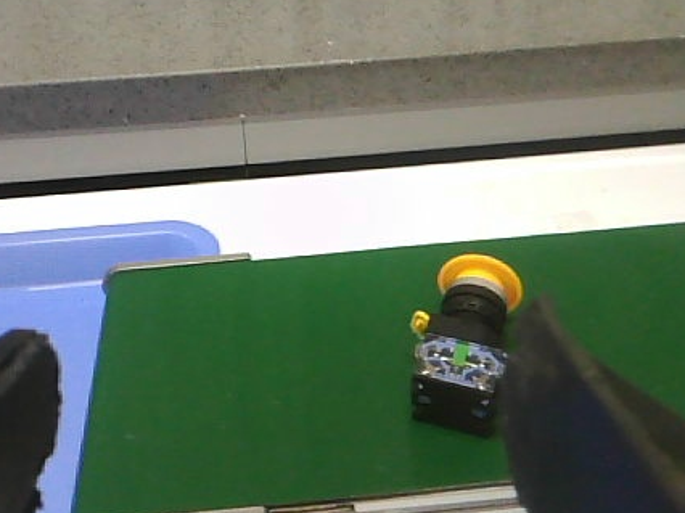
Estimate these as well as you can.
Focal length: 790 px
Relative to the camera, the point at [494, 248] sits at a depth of 43.6 cm.
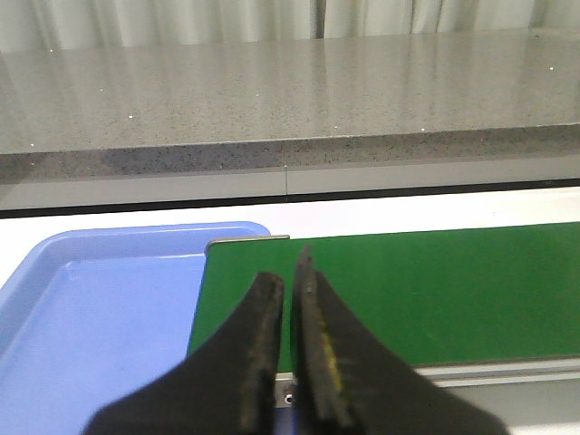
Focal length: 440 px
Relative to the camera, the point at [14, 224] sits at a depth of 59.6 cm.
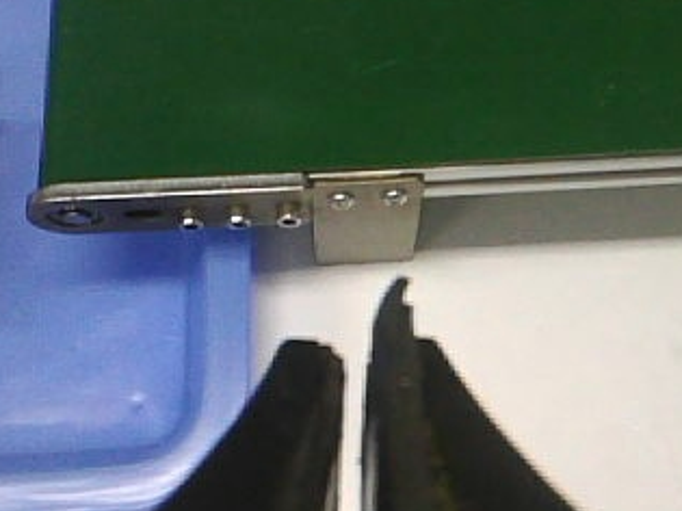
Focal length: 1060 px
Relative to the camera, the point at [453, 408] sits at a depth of 9.9 cm.
